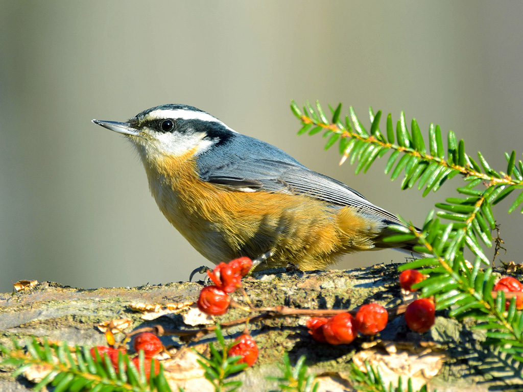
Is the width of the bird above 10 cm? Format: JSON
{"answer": false}

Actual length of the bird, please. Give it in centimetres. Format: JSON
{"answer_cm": 10.7}

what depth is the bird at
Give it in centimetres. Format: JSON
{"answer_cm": 22.7}

